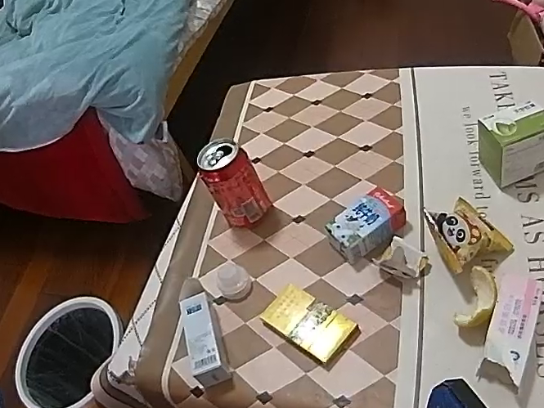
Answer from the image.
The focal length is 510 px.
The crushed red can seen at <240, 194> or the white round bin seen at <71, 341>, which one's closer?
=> The crushed red can, it seems.
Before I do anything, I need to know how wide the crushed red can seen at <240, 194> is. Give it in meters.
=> It's about 0.062 meters across.
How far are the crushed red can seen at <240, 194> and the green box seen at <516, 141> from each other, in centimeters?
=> Approximately 34.7 centimeters.
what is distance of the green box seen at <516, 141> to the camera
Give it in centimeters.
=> The camera is 50.0 centimeters from the green box seen at <516, 141>.
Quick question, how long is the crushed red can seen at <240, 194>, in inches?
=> Somewhere around 4.7 inches.
